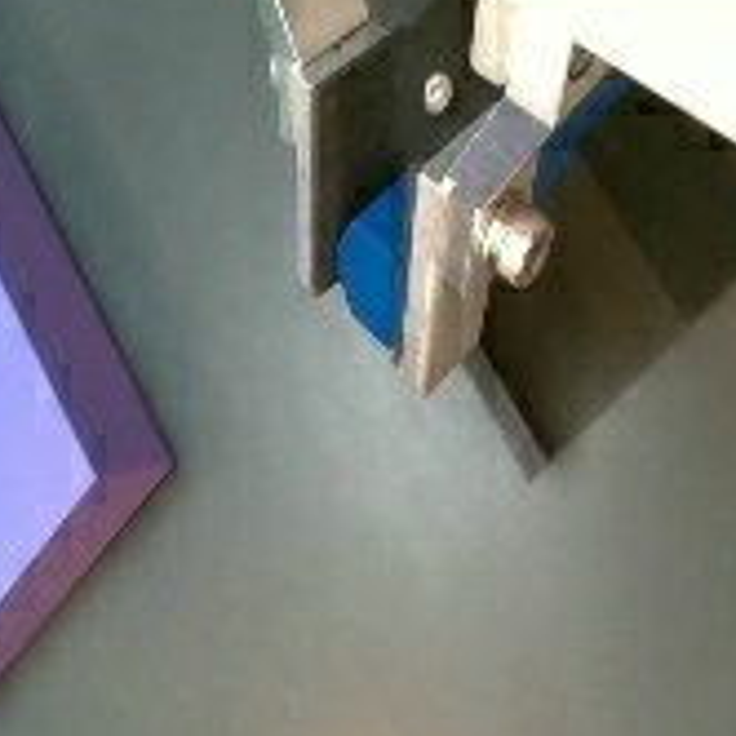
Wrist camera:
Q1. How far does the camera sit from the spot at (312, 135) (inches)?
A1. 5.4 in

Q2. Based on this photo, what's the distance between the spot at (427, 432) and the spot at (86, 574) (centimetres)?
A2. 16.3 cm

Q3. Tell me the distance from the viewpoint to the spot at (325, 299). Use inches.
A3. 10.6 in

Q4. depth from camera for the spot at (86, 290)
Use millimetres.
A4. 298 mm

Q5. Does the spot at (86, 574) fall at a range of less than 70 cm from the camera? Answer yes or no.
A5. Yes

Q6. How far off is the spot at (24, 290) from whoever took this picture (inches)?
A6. 10.2 in

